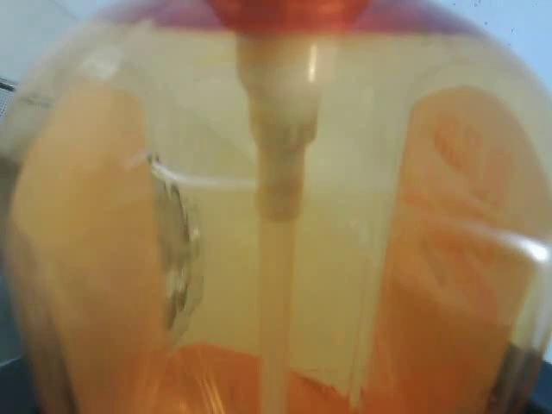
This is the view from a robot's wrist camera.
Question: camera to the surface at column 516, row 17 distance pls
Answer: About 40.1 cm from the camera.

